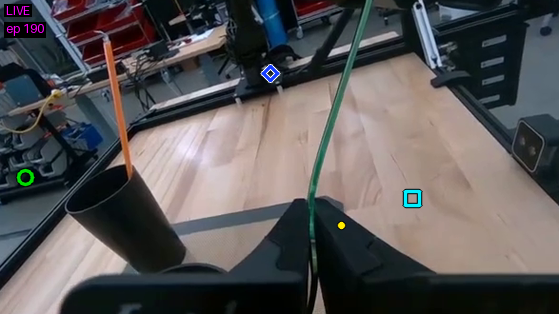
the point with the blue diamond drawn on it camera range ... 2.5 feet.
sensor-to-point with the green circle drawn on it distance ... 9.8 feet.
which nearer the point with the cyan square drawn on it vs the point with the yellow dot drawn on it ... The point with the yellow dot drawn on it.
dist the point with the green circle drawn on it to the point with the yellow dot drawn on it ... 12.5 feet.
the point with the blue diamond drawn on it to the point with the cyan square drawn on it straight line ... 1.7 feet.
